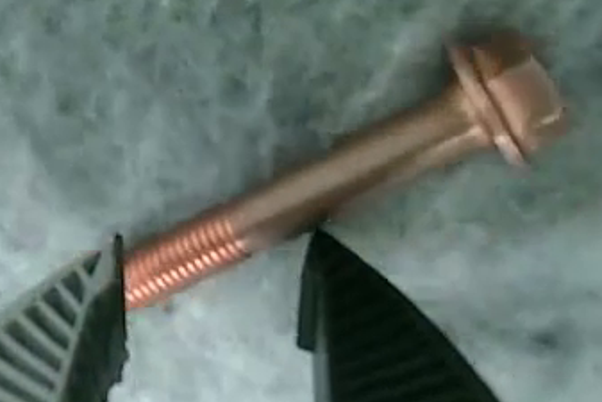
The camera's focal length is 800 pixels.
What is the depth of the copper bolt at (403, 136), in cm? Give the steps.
Actual size ≈ 6.7 cm
Edge pixels: (177, 223), (551, 80)
Size in the image = √((551 − 177)² + (223 − 80)²) = 400 px
Depth = focal length × actual size ÷ size in the image = 800 × 6.7 ÷ 400 = 13.4 cm
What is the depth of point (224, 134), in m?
0.143
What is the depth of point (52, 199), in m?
0.152
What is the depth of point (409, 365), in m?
0.102
